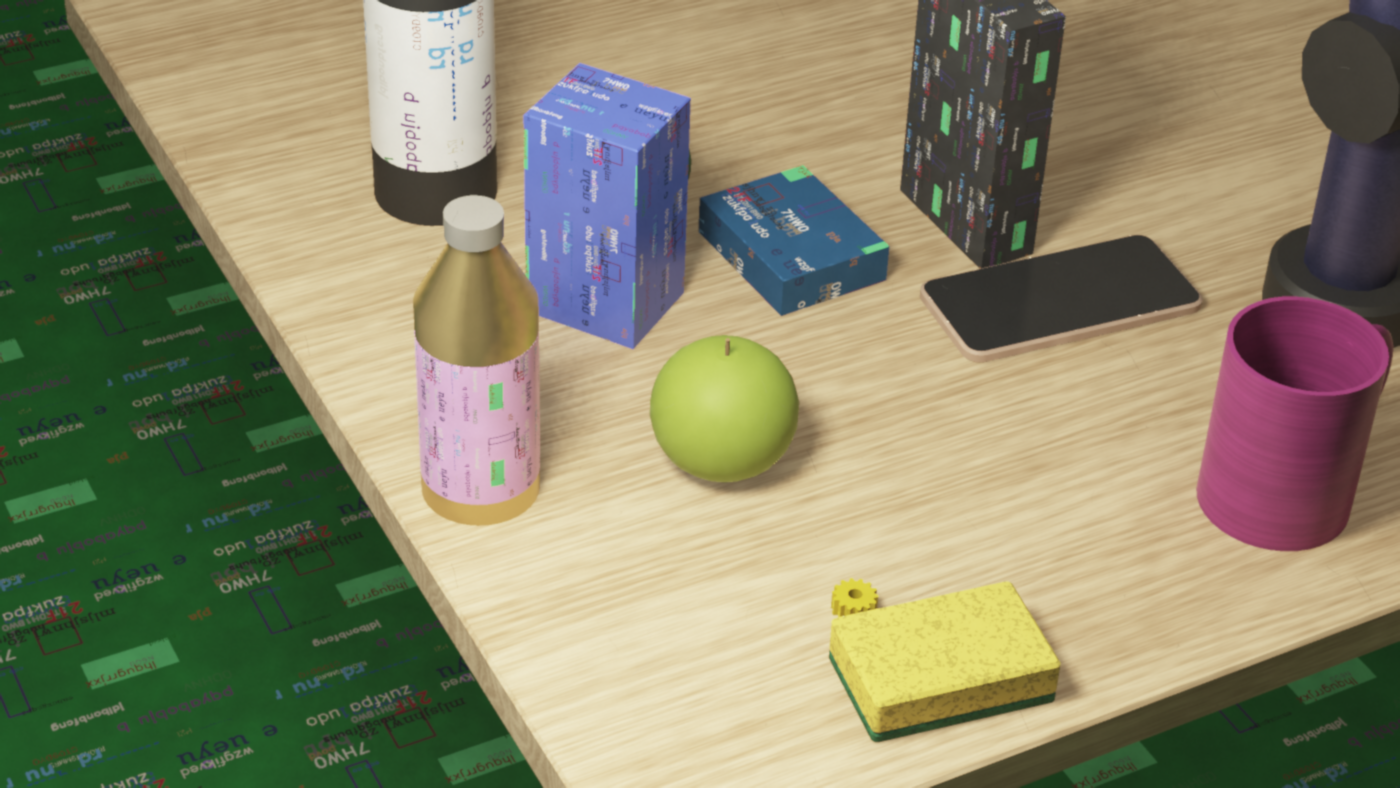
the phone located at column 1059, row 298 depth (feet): 5.1
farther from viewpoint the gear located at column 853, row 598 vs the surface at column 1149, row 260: surface at column 1149, row 260
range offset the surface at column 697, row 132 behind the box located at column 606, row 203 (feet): 0.8
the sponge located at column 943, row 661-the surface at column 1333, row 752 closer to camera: sponge located at column 943, row 661
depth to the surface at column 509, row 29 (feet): 5.9
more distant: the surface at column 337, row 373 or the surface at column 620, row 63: surface at column 620, row 63
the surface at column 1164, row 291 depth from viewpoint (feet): 5.2
